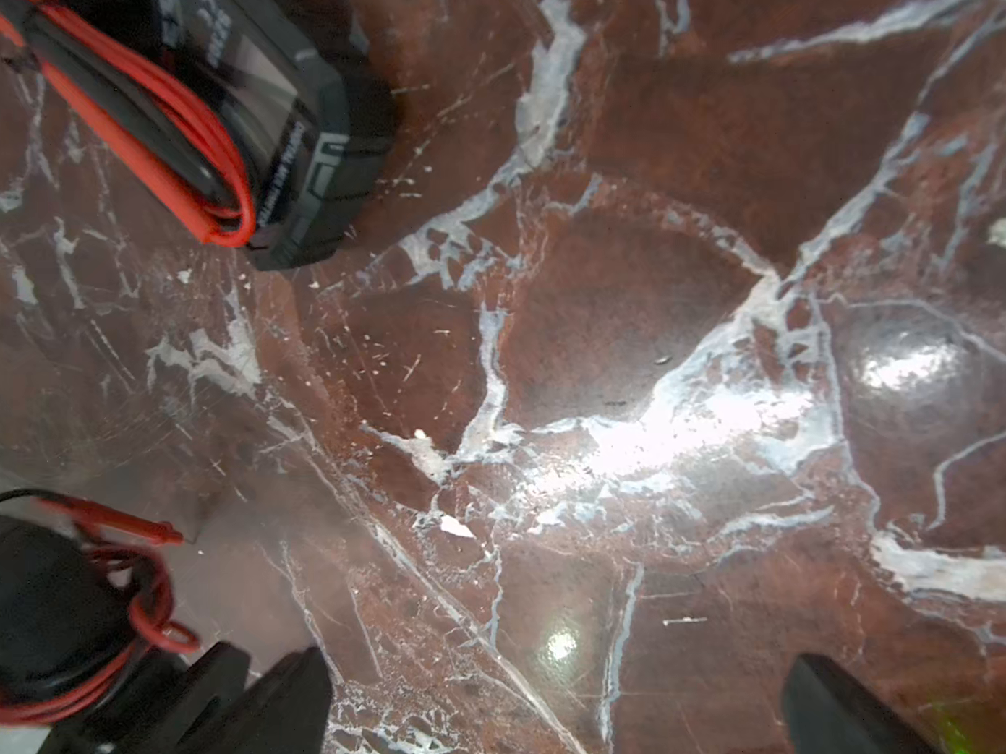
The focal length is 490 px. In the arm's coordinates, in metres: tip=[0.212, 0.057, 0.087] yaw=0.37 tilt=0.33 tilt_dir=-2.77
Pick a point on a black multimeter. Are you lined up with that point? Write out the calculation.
Black multimeter: pixel (218, 17)
Where the gripper would land: (635, 441)
Gap right in the picture: about -0.109 m
Gap up in the picture: about 0.112 m
Picture right, in the arm's axes = (cos(yaw), sin(yaw)) = (cos(0.37), sin(0.37)) = (0.932, 0.362)
Picture up, in the arm's axes = (-sin(yaw), cos(yaw)) = (-0.362, 0.932)
Move = gap right * picture right + gap up * picture up = -0.109 * (0.932, 0.362) + 0.112 * (-0.362, 0.932) = (-0.142, 0.065) m
Target = tip + move = (0.212, 0.057) + (-0.142, 0.065) = (0.070, 0.122) m
Length of the move = sqrt((-0.142)^2 + 0.065^2) = 0.156 m
Lined up (within 0.02 m)? 0.156 >= 0.02, so no
